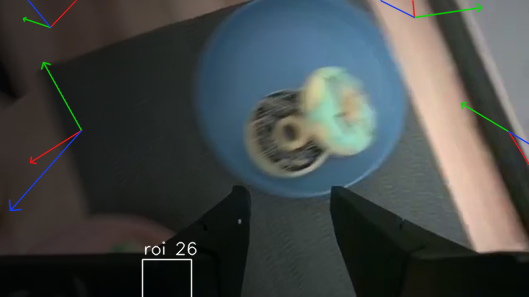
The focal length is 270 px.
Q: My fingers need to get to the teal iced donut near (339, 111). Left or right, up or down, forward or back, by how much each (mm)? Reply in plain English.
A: About 50 mm to the right, 7 mm up and 127 mm forward.
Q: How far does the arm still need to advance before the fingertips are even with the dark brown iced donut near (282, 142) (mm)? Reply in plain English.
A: Something like 134 mm.
